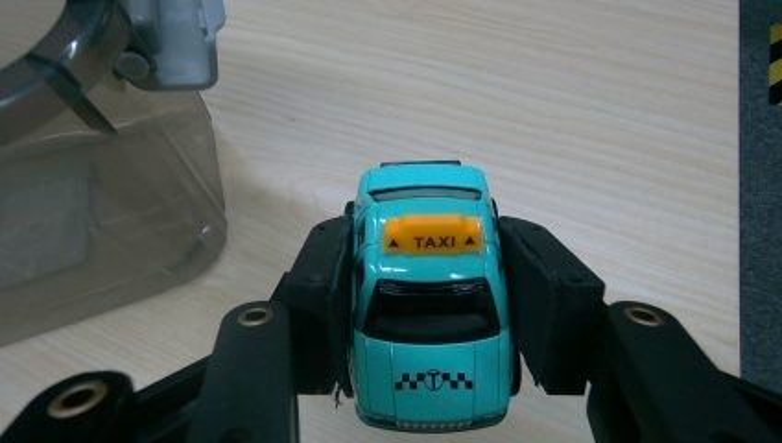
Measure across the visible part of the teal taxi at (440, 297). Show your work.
Real size ≈ 3.0 cm
Edges: (353, 297), (504, 297)
Apparent size = 504 − 353 = 151 px
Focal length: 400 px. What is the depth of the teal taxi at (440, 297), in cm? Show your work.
Depth = focal length × real size ÷ apparent size = 400 × 3.0 ÷ 151 = 7.9 cm
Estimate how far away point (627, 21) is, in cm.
28.0
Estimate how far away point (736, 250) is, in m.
0.199
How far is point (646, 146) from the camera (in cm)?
23.0
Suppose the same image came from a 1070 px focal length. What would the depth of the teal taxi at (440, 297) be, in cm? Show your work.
Depth = focal length × real size ÷ apparent size = 1070 × 3.0 ÷ 151 = 21.3 cm
